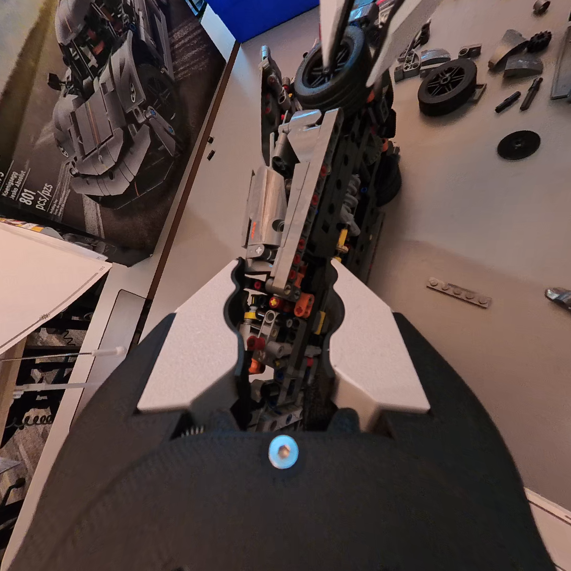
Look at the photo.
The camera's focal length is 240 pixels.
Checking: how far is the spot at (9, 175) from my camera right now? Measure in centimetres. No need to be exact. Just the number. 26
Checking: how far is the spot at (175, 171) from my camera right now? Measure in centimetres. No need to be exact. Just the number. 41
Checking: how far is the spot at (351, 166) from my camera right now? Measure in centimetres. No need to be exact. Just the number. 15
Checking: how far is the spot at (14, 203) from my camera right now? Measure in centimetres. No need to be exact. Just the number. 27
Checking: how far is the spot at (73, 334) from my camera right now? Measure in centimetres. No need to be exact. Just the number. 178
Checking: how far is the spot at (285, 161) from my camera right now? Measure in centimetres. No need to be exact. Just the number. 15
